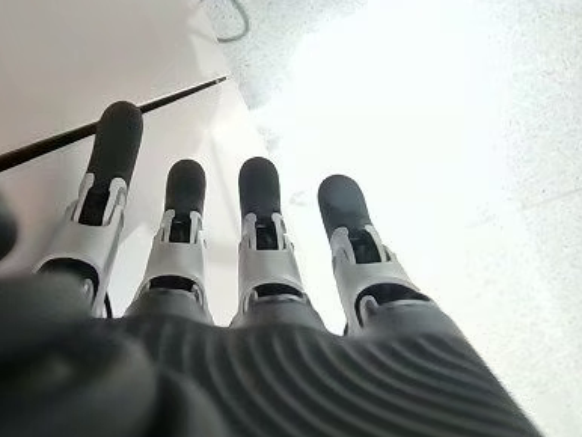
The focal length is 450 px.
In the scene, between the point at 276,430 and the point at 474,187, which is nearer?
the point at 276,430

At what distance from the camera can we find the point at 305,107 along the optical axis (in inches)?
23.47

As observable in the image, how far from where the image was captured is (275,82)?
0.583m

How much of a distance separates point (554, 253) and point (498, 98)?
211 mm

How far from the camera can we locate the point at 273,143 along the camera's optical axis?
60.8 cm

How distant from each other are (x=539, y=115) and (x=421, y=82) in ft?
0.455

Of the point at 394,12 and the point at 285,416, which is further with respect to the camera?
the point at 394,12

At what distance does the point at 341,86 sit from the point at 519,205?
26.5cm

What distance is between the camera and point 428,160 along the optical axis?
622 millimetres

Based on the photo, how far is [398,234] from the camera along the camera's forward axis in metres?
0.651

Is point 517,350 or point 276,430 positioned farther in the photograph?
point 517,350

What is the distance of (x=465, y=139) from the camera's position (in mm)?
614

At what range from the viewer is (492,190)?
0.635m

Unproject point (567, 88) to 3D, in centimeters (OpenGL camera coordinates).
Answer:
(31.3, 15.4, -59.8)

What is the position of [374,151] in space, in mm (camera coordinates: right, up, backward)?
(104, 88, -616)

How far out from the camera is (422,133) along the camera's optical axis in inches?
24.05

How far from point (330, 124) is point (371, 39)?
11.1cm

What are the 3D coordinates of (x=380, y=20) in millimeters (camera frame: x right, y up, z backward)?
(106, 240, -564)

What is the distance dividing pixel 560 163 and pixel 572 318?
20.4 centimetres

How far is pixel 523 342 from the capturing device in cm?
68.8

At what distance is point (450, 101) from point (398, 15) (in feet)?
0.400
